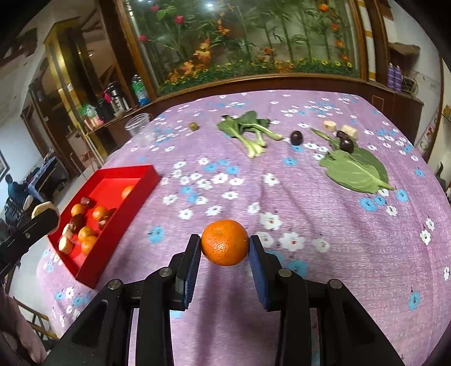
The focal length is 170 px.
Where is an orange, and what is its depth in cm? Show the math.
Pixel: (225, 243)
Endpoints: (224, 219), (225, 266)
Apparent size = √((225 − 224)² + (266 − 219)²) = 47 px
Real size ≈ 3.2 cm
Depth = focal length × real size ÷ apparent size = 170 × 3.2 ÷ 47 = 11.6 cm
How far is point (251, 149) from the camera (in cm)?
28.6
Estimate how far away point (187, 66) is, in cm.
107.6
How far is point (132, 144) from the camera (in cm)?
49.8
